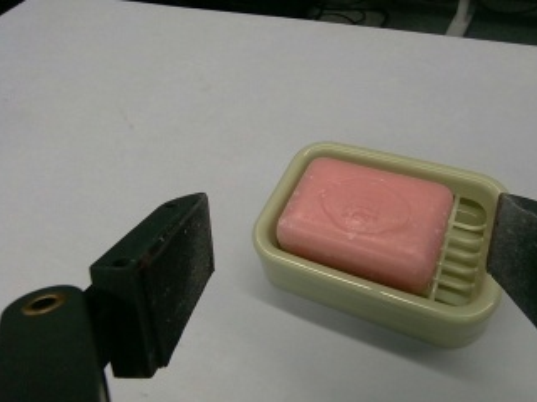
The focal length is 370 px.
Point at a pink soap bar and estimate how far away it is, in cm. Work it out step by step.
Position in the image: (366, 220)
Edges: (291, 198), (442, 243)
Apparent size = sqrt((442 - 291)**2 + (243 - 198)**2) = 158 px
Actual size ~ 7.4 cm
Depth = focal length * actual size / apparent size = 370 * 7.4 / 158 = 17.3 cm
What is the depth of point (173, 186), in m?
0.259
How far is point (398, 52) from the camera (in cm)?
31.8
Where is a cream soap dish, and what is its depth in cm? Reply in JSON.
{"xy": [368, 293], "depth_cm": 16.5}
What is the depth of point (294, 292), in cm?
19.7
